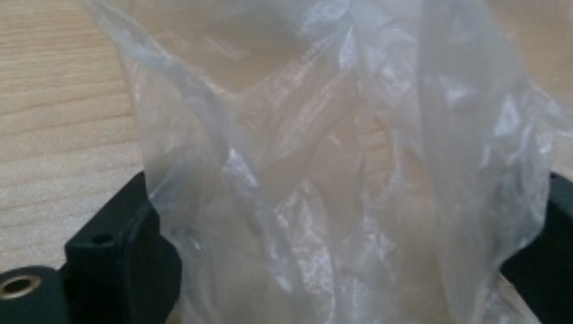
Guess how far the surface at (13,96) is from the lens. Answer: 5.2 inches
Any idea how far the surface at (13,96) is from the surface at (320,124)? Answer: 3.6 inches
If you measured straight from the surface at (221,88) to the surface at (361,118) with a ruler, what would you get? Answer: 1.5 inches
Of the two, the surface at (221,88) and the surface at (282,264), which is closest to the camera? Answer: the surface at (282,264)
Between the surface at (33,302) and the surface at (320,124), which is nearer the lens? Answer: the surface at (33,302)
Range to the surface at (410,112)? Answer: 4.5 inches
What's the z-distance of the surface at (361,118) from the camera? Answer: 4.5 inches
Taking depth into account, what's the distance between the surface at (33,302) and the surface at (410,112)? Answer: 3.6 inches
